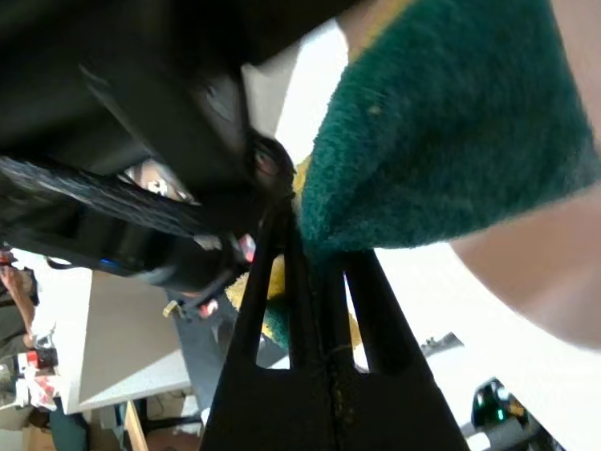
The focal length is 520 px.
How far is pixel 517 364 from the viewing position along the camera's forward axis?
28.4cm

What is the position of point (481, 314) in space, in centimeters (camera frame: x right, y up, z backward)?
(10.2, -5.1, -30.2)

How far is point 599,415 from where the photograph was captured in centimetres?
24.9

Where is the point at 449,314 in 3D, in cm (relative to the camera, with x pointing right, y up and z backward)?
(9.0, -5.5, -32.1)

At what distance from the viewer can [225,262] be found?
21.44 inches

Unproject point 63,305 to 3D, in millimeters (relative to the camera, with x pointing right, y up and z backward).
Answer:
(-744, -250, -1550)

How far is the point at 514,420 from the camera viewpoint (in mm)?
965

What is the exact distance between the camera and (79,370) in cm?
154.3

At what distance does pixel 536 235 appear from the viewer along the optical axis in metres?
0.263

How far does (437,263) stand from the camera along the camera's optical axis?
32.8 centimetres

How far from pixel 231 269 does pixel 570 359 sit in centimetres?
35.1

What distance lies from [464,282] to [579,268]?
0.072 meters

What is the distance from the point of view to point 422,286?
1.111 ft

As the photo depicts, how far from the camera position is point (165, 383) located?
1.902 m
